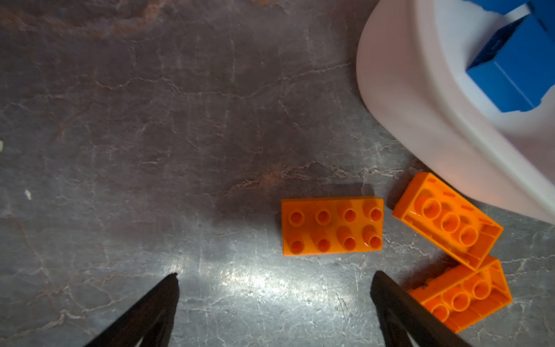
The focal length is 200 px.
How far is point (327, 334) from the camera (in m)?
0.138
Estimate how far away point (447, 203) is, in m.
0.125
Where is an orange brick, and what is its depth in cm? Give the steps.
Position in the image: (328, 224)
Endpoints: (282, 227), (382, 224)
Size in the image = √((382 − 282)² + (227 − 224)²) = 100 px
Physical size ≈ 6.4 cm
Depth = focal length × physical size / size in the image = 200 × 6.4 / 100 = 12.8 cm
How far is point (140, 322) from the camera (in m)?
0.069
